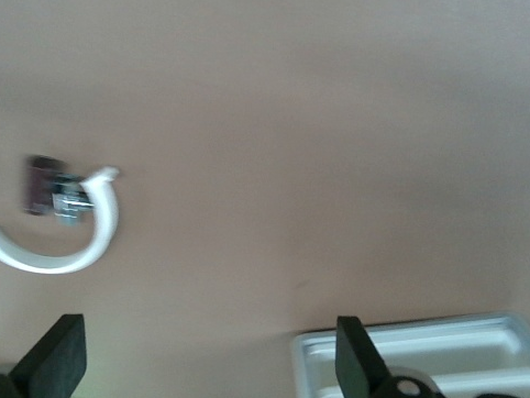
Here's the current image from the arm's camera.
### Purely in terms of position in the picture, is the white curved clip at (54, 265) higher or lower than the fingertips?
higher

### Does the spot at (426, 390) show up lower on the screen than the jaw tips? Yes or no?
yes

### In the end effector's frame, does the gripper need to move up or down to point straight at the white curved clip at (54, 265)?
down

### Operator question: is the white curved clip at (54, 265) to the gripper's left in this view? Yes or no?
yes

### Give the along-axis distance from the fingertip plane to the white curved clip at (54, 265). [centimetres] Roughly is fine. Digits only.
34

